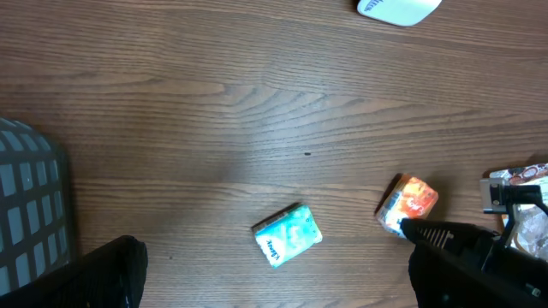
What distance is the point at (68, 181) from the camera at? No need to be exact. The depth is 32 centimetres.
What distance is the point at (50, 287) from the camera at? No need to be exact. The depth is 6 centimetres.
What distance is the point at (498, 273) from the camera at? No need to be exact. The depth is 28 centimetres.
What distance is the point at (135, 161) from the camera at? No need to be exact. The depth is 33 centimetres.
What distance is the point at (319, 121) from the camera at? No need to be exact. The depth is 37 centimetres.
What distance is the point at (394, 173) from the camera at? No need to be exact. The depth is 39 centimetres.
